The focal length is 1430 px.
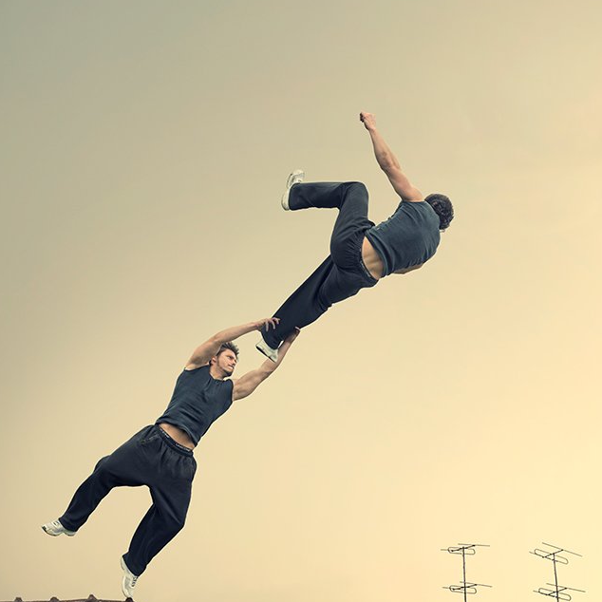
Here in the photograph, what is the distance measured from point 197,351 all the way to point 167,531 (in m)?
2.26

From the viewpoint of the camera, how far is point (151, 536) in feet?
58.3

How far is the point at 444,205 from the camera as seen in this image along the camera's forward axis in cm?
1790

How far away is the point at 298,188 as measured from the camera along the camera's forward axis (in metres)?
17.6

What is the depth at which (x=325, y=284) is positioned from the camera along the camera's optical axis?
57.3ft

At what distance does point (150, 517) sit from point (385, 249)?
4428 millimetres

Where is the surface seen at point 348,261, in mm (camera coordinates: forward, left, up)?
(17115, -561, 470)

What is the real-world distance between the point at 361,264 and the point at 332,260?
410 millimetres

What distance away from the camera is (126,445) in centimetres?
1738

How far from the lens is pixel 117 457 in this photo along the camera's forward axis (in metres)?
17.3

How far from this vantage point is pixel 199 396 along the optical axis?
58.2ft

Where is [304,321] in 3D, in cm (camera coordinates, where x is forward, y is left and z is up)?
(1765, -4, -25)

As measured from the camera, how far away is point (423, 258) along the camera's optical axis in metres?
17.6

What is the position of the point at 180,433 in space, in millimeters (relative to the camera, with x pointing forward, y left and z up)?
(17620, 1487, -1639)

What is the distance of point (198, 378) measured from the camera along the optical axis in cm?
1786

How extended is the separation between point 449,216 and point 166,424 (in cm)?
438

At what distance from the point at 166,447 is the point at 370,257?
3.40 metres
